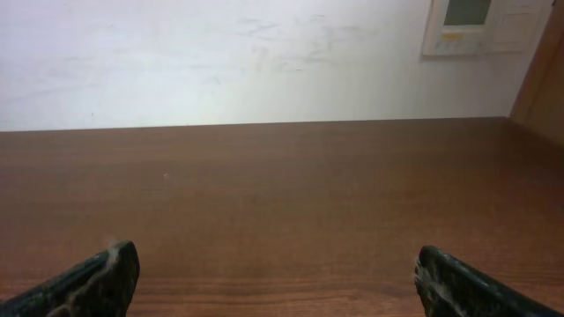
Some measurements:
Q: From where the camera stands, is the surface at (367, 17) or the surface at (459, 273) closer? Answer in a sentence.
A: Of the surface at (367, 17) and the surface at (459, 273), the shallower in depth is the surface at (459, 273).
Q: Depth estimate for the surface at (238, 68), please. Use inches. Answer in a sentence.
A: Measured from the camera, the surface at (238, 68) is 22.3 inches away.
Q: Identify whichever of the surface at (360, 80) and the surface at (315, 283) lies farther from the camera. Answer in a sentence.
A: As for the surface at (360, 80) and the surface at (315, 283), the farther away is the surface at (360, 80).
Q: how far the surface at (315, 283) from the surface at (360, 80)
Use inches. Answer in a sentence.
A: Measured point to point, the surface at (315, 283) and the surface at (360, 80) are 17.5 inches apart.
